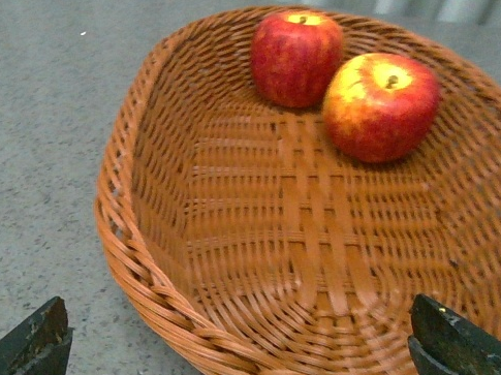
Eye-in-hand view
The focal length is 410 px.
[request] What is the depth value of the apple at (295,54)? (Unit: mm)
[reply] around 290 millimetres
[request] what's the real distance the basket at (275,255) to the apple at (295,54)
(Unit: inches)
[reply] around 5.9 inches
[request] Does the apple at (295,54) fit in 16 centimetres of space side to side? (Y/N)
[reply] Y
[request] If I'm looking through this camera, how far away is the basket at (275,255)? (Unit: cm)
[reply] around 23.1 centimetres
